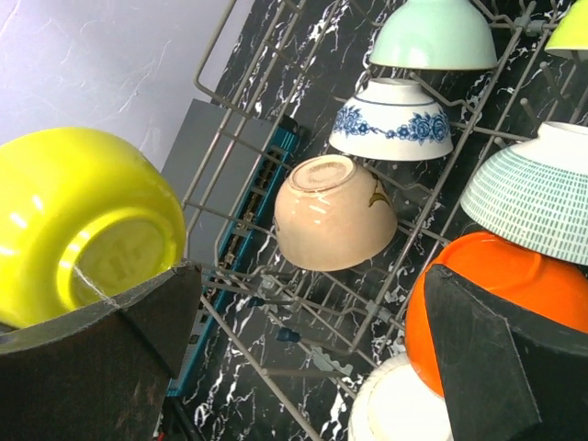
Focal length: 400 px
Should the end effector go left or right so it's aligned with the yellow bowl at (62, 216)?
For the yellow bowl at (62, 216), it's left.
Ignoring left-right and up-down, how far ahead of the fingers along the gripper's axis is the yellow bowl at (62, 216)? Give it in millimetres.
Roughly 30 millimetres.
